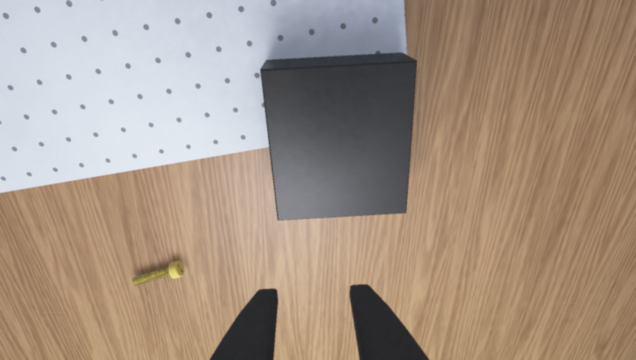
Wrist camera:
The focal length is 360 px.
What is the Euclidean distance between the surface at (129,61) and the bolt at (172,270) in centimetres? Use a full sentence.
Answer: In the real scene, the surface at (129,61) and the bolt at (172,270) are separated by 13.6 centimetres, point to point.
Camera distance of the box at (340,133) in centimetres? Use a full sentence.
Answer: From the viewpoint of this photo, the box at (340,133) is 18.2 centimetres away.
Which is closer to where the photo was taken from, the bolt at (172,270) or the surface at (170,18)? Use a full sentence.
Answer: Comparing the bolt at (172,270) and the surface at (170,18), the smaller distance from the camera belongs to the surface at (170,18).
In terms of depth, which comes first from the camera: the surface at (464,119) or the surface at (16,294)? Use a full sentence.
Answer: Between the surface at (16,294) and the surface at (464,119), the nearer to the camera turns out to be the surface at (464,119).
